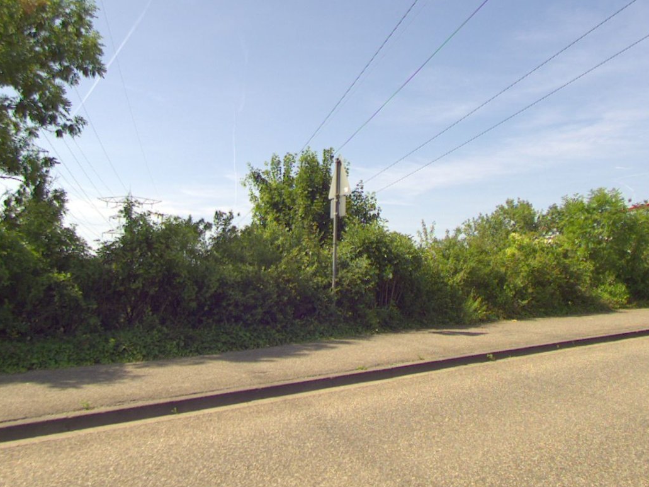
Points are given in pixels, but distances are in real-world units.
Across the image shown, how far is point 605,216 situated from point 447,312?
9.75m

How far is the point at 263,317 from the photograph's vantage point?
9.61 m

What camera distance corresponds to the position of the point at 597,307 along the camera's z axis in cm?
1735

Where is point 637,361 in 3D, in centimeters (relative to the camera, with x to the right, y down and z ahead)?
(426, 157, 920)

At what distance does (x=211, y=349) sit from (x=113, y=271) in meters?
1.71

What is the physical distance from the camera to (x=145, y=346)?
25.9ft

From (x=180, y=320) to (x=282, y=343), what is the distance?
1.58 metres

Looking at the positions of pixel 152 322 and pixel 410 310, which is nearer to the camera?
pixel 152 322

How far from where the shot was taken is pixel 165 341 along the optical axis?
26.7ft

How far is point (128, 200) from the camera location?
31.0 ft

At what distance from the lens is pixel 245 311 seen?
9680mm

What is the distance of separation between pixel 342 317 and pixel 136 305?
3.79 meters

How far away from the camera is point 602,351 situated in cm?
1028

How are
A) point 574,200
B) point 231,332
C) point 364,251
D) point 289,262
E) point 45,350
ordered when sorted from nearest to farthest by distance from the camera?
1. point 45,350
2. point 231,332
3. point 289,262
4. point 364,251
5. point 574,200

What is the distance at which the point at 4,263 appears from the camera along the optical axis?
7.03 metres

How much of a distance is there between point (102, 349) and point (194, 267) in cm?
208

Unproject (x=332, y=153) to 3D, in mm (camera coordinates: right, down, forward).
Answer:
(228, -3266, 23801)

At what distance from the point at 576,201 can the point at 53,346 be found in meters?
17.5

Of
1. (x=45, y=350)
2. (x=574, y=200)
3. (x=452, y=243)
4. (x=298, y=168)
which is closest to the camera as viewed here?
(x=45, y=350)

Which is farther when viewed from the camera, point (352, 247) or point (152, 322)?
point (352, 247)

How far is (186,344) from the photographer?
8308 mm

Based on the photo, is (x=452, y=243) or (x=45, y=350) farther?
(x=452, y=243)

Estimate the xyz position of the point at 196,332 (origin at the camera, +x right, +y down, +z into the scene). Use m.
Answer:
(-1.85, 1.24, 8.84)
